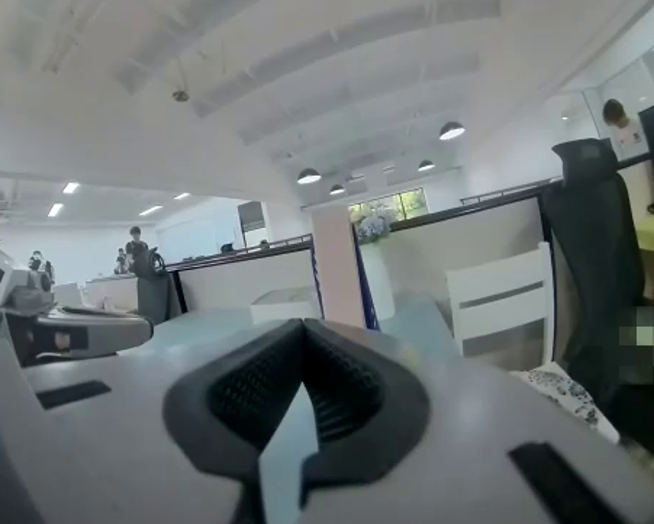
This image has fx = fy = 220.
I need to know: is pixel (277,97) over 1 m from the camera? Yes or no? Yes.
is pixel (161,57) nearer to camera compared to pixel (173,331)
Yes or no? No.
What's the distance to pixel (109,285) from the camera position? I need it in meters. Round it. 1.3
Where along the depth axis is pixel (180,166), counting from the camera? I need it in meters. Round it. 3.1
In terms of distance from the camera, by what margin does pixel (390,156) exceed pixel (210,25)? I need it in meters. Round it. 4.5
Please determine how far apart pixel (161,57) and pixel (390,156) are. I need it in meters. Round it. 5.9
